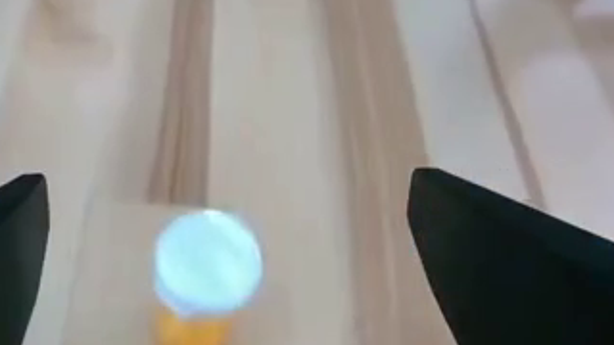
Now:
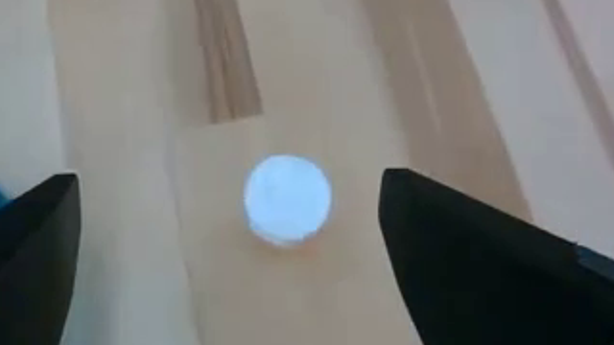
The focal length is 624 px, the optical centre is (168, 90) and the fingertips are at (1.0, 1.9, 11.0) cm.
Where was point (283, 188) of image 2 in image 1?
[212, 244]
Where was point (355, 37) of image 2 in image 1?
[324, 159]
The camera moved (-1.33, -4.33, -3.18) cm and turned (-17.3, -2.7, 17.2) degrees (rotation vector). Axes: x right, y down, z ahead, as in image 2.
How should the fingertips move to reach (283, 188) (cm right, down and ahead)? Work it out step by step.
In image 1: (212, 244)
Lens distortion: small
Corrected for the turn = (212, 244) rotated by (17.3, 2.7, -17.2) degrees = (255, 32)
Shift in y = 32 - 188 = -156 px
Pixels from centre = 32 - 90 = -58 px
Depth = (focal length × move down - pixels from centre × move ahead) / shift = (624 × (-4.33) - (-58) × (-3.18)) / (-156) = (-2701.92 - 184.44) / (-156) = -2886.36 / (-156) = 18.5 cm
Right of the camera = (x - centre x) × depth / focal length = (283 - 168) × 18.5 / 624 = 3.4 cm
Down from the camera = (y - centre y) × depth / focal length = (188 - 90) × 18.5 / 624 = 2.9 cm
Offset = (right, down, depth) - fingertips = (3.4, 2.9, 18.5) - (1.0, 1.9, 11.0) = (2.4, 1.0, 7.5) cm
Would the fingertips close on that exact spot? no
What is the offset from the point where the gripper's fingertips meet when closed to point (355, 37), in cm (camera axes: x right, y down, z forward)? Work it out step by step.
In image 1: (324, 159)
Lens distortion: small
Corrected for the turn = (324, 159) rotated by (17.3, 2.7, -17.2) degrees = (345, -85)
Shift in y = -85 - 37 = -122 px
Pixels from centre = -85 - 90 = -175 px
Depth = (focal length × move down - pixels from centre × move ahead) / shift = (624 × (-4.33) - (-175) × (-3.18)) / (-122) = (-2701.92 - 556.5) / (-122) = -3258.42 / (-122) = 26.7 cm
Right of the camera = (x - centre x) × depth / focal length = (355 - 168) × 26.7 / 624 = 8.0 cm
Down from the camera = (y - centre y) × depth / focal length = (37 - 90) × 26.7 / 624 = -2.3 cm
Offset = (right, down, depth) - fingertips = (8.0, -2.3, 26.7) - (1.0, 1.9, 11.0) = (7.0, -4.2, 15.7) cm
Would the fingertips close on that exact spot? no
